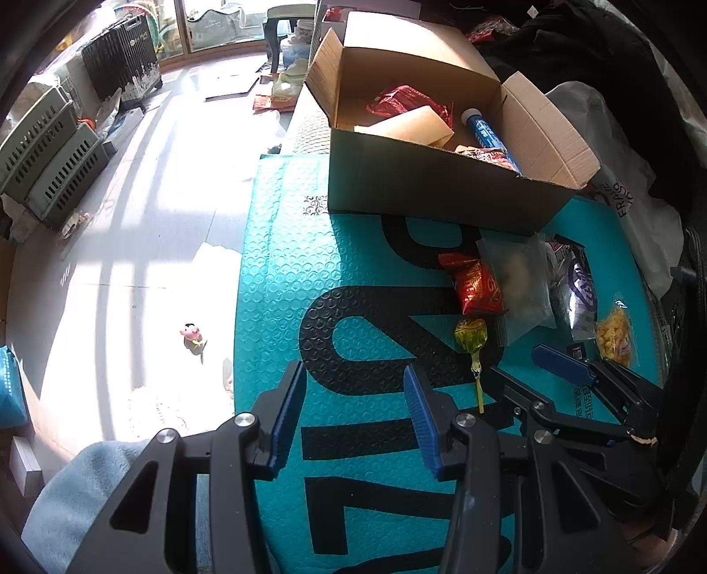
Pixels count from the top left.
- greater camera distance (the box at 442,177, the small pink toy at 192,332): the small pink toy
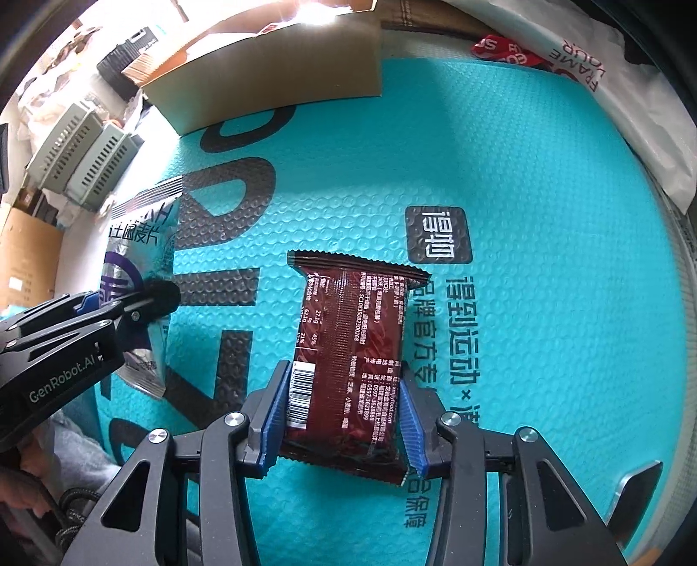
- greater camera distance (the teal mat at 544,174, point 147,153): point 147,153
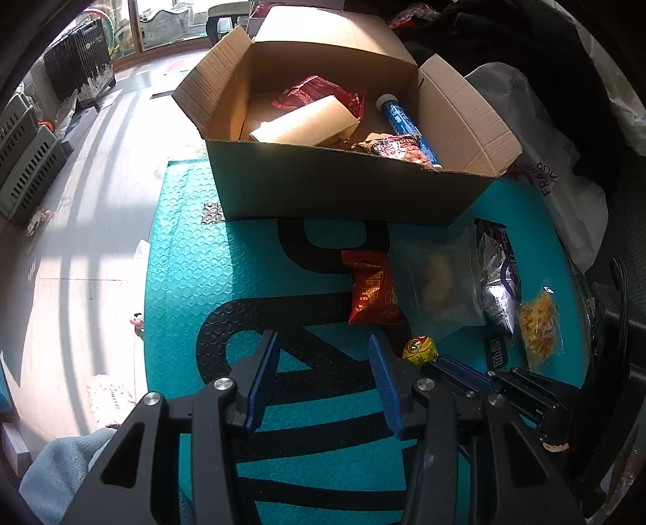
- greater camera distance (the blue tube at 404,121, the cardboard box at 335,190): the blue tube
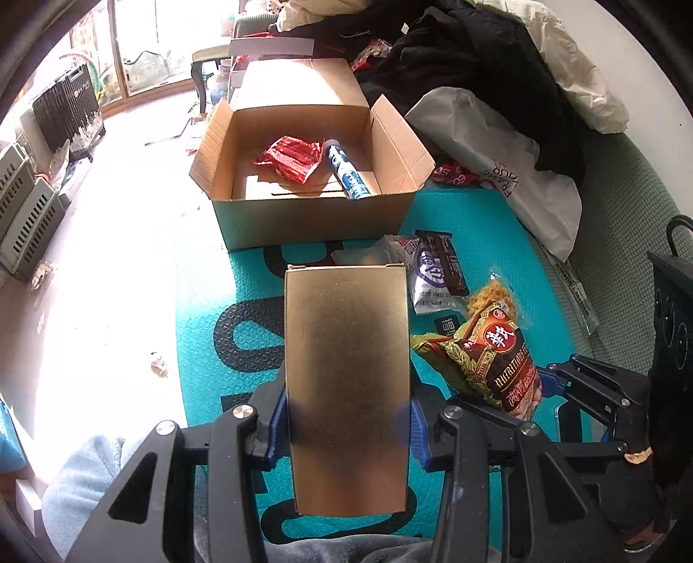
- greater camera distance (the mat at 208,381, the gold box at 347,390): the mat
